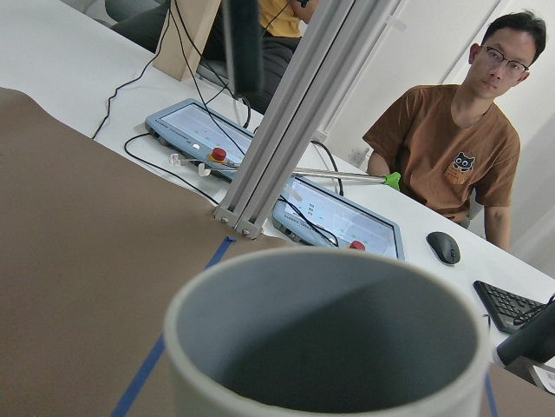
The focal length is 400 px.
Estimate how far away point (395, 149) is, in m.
1.499
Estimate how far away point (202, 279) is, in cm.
12.4
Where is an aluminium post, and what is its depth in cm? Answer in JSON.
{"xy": [286, 113], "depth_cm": 45.5}
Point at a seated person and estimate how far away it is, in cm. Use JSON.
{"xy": [450, 155], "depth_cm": 144.5}
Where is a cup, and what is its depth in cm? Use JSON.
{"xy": [329, 338], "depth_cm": 14.9}
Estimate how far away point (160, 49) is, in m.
1.096
